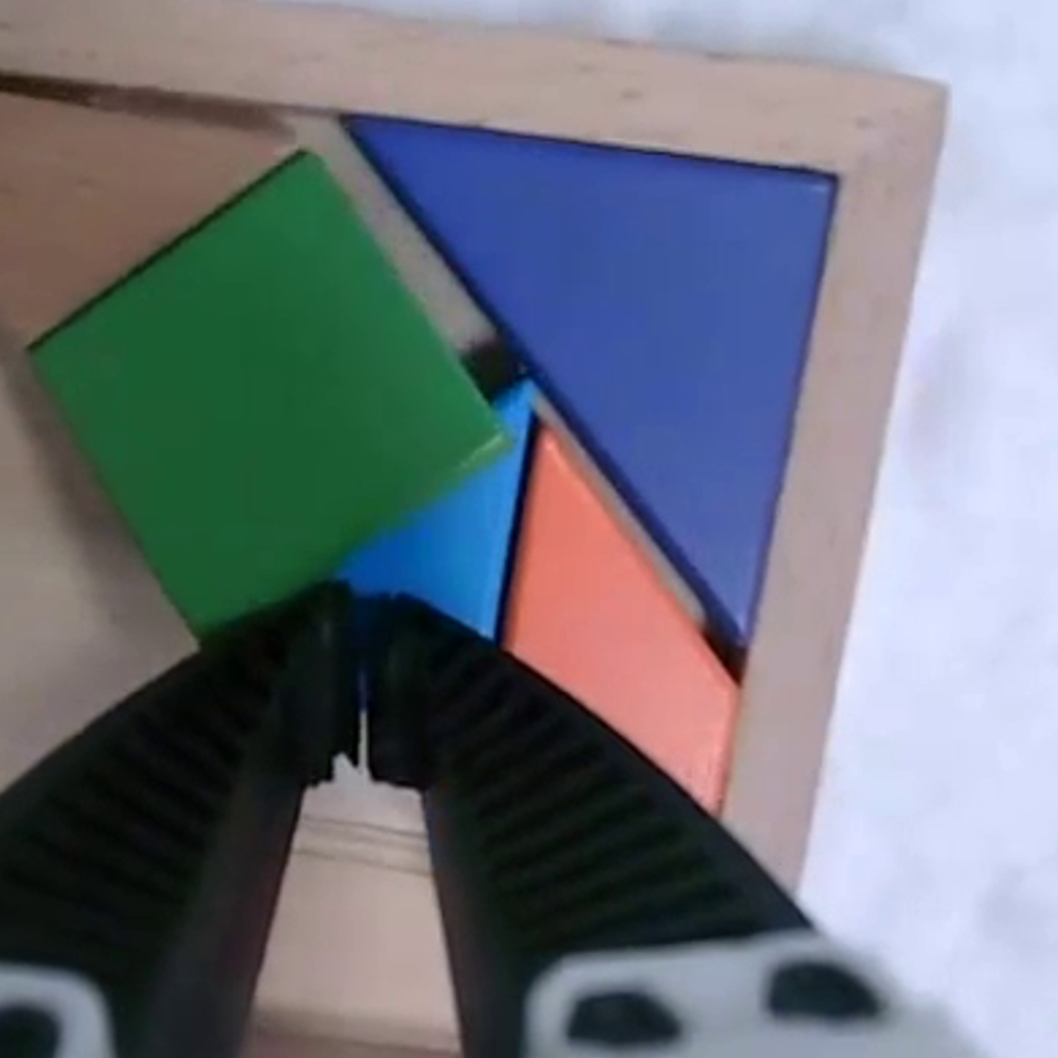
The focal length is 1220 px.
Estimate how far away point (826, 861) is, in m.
0.135
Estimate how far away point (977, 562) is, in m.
0.130
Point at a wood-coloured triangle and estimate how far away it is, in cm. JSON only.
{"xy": [6, 188], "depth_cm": 11.7}
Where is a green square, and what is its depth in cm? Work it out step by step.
Location: (267, 389)
Edge pixels: (112, 498), (411, 296)
Apparent size = sqrt((411 - 112)^2 + (498 - 296)^2) = 361 px
Physical size ≈ 3.5 cm
Distance from the camera = focal length * physical size / apparent size = 1220 * 3.5 / 361 = 11.8 cm
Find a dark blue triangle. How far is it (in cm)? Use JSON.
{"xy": [647, 310], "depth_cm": 11.7}
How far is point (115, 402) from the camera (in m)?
0.118
